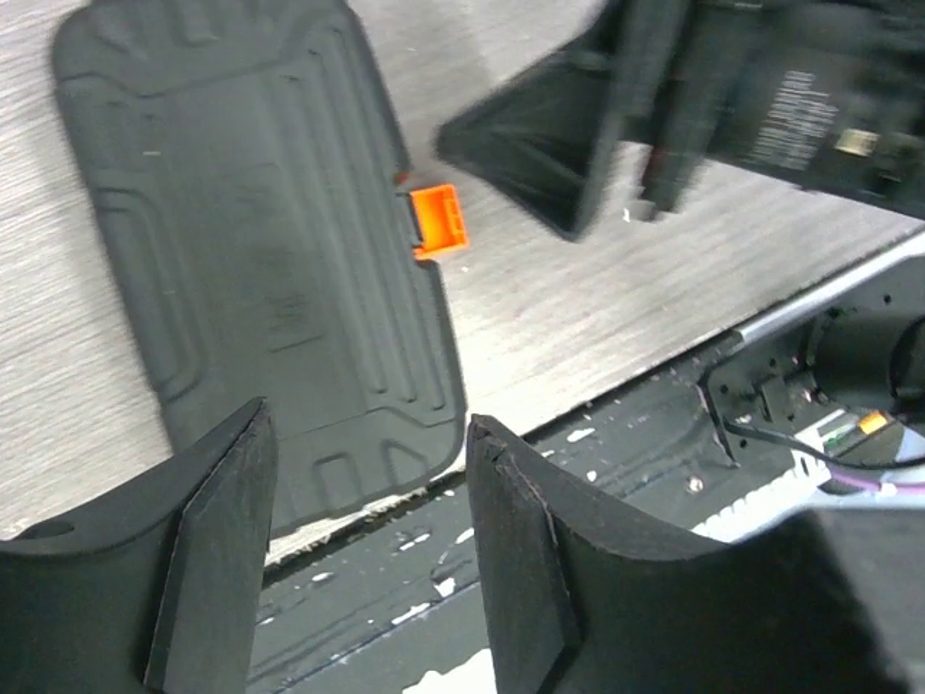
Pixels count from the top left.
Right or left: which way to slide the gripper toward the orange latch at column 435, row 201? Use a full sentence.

To bring the tool in line with the orange latch at column 435, row 201, nudge it right.

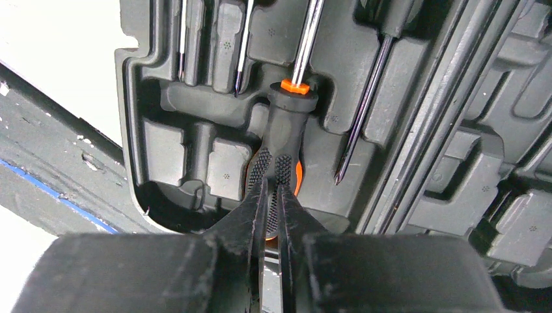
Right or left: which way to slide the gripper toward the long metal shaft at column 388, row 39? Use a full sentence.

To bring the tool in line with the long metal shaft at column 388, row 39, nudge it right.

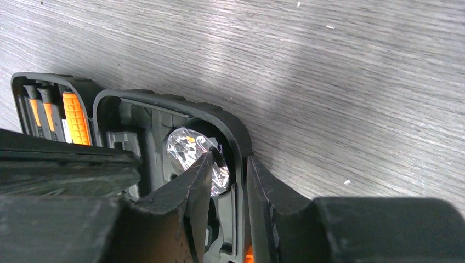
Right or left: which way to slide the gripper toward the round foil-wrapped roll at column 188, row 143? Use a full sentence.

To bring the tool in line with the round foil-wrapped roll at column 188, row 143, nudge it left.

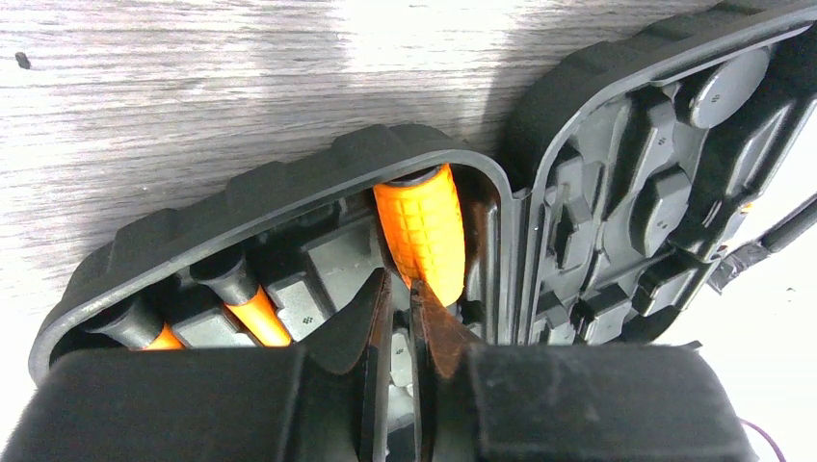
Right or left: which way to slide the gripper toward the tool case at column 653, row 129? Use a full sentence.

To bring the tool in line with the tool case at column 653, row 129, nudge it right.

